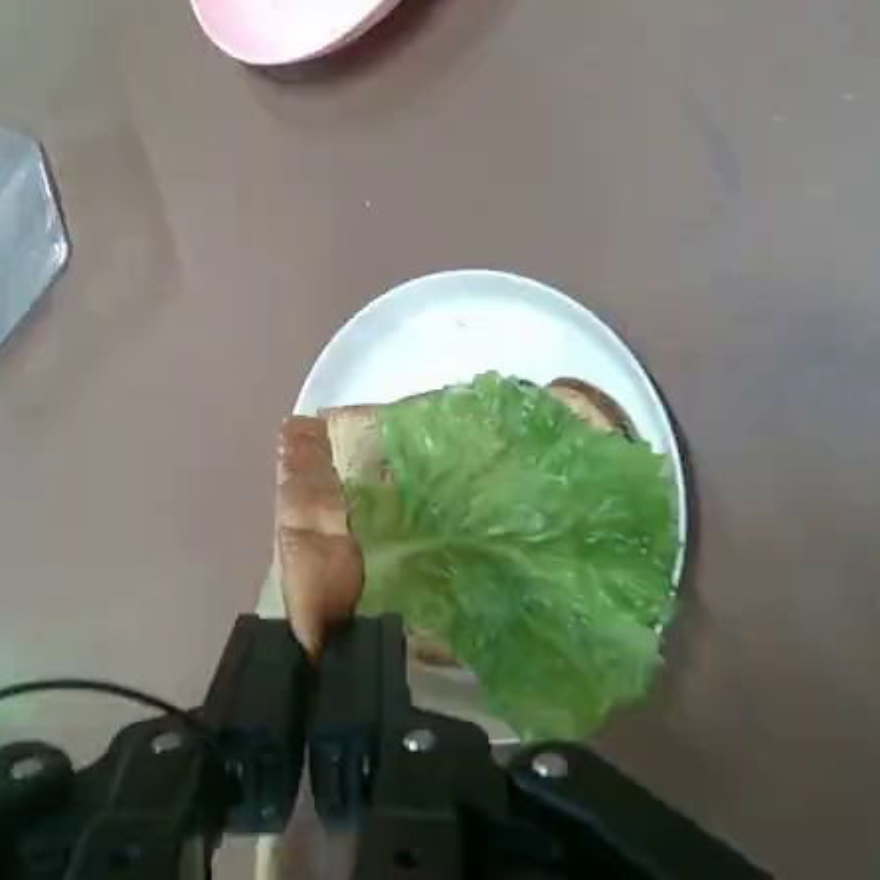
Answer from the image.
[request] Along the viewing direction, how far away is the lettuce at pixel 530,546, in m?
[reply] 0.258
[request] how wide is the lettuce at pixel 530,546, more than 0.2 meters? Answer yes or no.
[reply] no
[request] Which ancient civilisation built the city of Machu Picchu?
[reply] Machu Picchu was built by the Inca.
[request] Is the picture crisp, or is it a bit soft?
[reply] The picture is a bit soft, with fine detail looking smeared.
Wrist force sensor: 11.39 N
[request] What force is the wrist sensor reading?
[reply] The wrist force sensor reads 11.39 N.
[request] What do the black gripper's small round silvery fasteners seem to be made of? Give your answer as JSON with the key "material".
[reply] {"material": "metal"}
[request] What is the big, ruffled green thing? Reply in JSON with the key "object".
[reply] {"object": "lettuce leaf"}
